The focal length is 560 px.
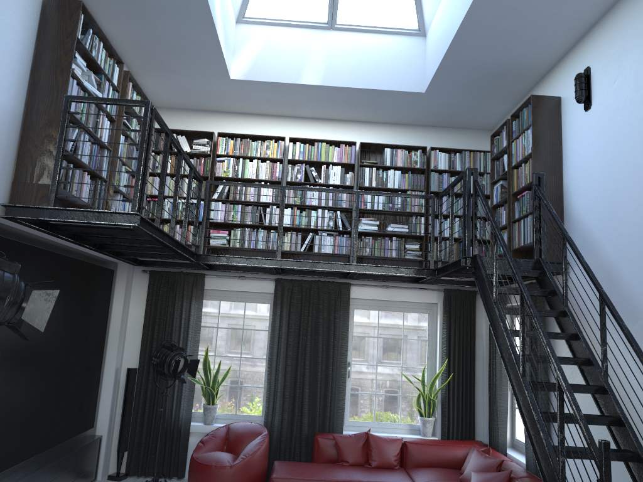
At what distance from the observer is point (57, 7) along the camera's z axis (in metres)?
4.22

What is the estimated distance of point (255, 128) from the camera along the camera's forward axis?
7324 millimetres

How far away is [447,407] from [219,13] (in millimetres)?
5061

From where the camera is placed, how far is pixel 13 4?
3832 millimetres

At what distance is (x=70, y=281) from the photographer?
5329mm

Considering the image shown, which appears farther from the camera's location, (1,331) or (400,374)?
(400,374)

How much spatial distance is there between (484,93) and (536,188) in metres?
1.68

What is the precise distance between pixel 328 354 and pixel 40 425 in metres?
3.12

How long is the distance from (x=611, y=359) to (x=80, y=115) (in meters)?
4.52

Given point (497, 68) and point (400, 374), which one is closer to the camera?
point (497, 68)

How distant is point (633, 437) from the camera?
134 inches

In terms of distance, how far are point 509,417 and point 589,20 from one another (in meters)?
4.32

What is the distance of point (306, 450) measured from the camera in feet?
21.3

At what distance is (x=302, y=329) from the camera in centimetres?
673

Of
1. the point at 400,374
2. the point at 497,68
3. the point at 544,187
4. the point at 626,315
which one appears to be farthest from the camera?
the point at 400,374

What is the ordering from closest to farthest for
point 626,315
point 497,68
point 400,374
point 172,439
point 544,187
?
point 626,315 < point 544,187 < point 497,68 < point 172,439 < point 400,374

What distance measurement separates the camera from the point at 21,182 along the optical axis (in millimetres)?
3951

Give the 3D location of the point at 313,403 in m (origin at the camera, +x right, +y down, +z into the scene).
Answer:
(-0.10, 2.19, 6.60)

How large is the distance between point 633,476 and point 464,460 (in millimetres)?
3057

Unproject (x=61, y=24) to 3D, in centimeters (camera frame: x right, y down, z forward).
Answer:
(-196, -146, 419)

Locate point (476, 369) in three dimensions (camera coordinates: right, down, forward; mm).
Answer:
(1900, 1850, 6831)

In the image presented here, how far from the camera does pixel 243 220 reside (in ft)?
22.4

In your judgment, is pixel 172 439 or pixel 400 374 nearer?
pixel 172 439
